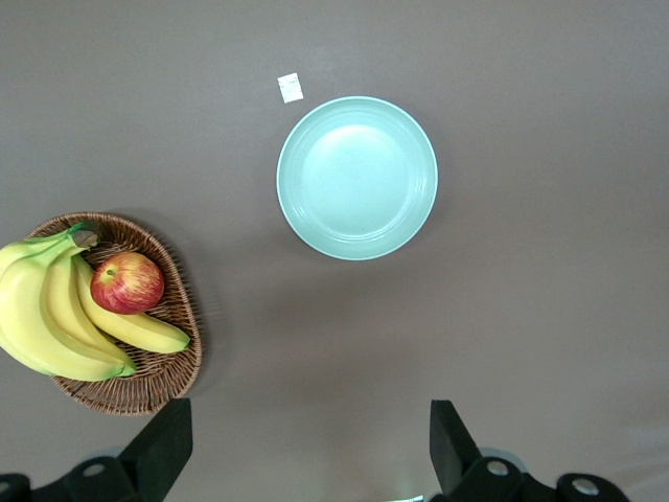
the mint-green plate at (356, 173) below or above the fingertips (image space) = Above.
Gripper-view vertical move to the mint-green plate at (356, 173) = Up.
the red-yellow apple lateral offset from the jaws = Left 9.0 in.
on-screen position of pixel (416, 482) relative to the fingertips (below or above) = Below.
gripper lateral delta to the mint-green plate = Right 1.3 in.
